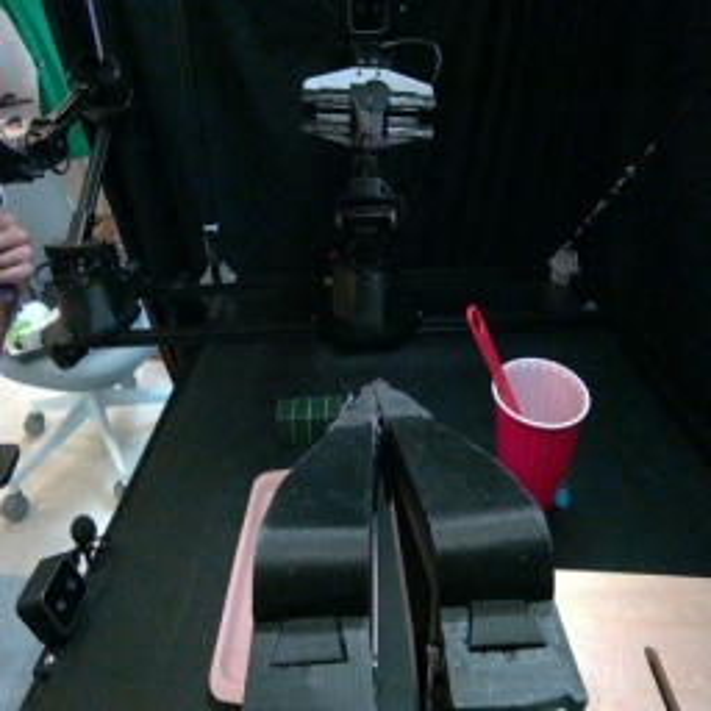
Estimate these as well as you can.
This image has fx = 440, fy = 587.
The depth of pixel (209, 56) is 801 millimetres.
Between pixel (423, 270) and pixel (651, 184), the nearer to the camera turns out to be pixel (651, 184).
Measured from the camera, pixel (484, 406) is 641 millimetres away.
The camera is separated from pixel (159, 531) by 521 millimetres.
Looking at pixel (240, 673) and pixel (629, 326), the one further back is pixel (629, 326).
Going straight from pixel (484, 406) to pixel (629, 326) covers 305 millimetres.
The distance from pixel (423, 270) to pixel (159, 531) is 630 millimetres.
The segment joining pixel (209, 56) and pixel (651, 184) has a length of 768 millimetres.
